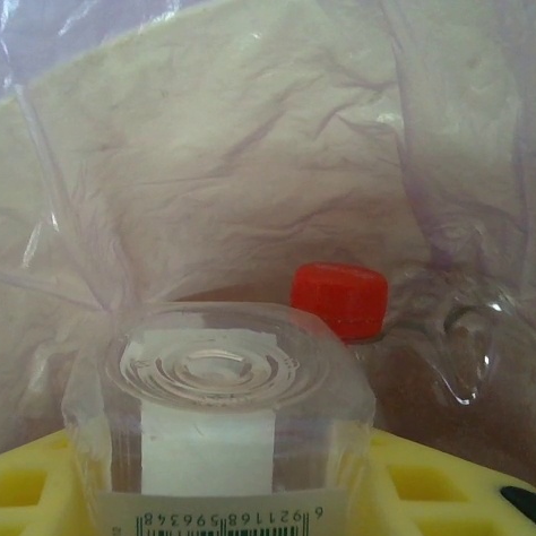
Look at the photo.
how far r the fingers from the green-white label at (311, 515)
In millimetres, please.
32
